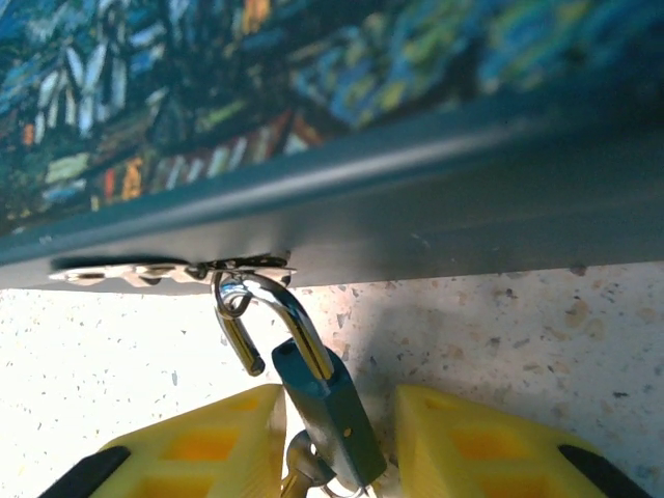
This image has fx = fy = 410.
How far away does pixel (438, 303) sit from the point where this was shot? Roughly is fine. Approx. 10 cm.
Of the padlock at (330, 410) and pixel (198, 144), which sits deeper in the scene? The padlock at (330, 410).
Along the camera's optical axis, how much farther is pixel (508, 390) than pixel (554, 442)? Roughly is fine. Approx. 2 cm.
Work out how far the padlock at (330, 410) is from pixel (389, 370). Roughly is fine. Approx. 3 cm.
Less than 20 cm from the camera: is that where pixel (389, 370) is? Yes.
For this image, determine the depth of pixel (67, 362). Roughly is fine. Approx. 18 cm.
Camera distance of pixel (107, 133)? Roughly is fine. Approx. 4 cm.
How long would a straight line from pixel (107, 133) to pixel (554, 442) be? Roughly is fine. Approx. 8 cm.
